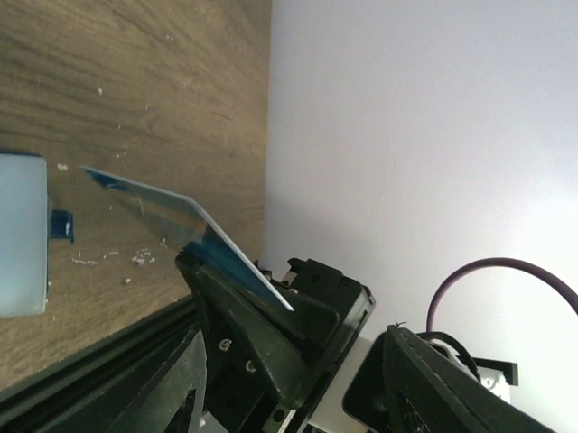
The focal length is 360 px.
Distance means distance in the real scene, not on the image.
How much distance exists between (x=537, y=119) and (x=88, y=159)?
2.374 feet

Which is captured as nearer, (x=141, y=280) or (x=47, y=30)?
(x=47, y=30)

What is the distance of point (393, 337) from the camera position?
84 millimetres

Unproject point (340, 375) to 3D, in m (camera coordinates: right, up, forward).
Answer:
(0.026, -0.083, 0.186)

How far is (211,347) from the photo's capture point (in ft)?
0.60

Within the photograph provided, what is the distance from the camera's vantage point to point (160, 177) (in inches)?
15.63

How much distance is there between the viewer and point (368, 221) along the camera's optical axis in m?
0.74

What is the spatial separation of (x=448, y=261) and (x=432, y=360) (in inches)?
27.55

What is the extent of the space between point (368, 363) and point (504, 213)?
633 mm

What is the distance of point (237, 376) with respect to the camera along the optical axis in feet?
0.61

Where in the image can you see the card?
(172, 216)

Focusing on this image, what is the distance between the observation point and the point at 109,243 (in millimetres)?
329

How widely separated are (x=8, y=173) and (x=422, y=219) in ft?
2.18

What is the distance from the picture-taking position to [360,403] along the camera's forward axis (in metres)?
0.15

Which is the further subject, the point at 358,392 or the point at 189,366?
the point at 358,392

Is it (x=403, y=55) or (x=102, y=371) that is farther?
(x=403, y=55)

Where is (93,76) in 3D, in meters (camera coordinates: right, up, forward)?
(-0.170, 0.122, 0.298)

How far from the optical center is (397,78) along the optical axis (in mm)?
701
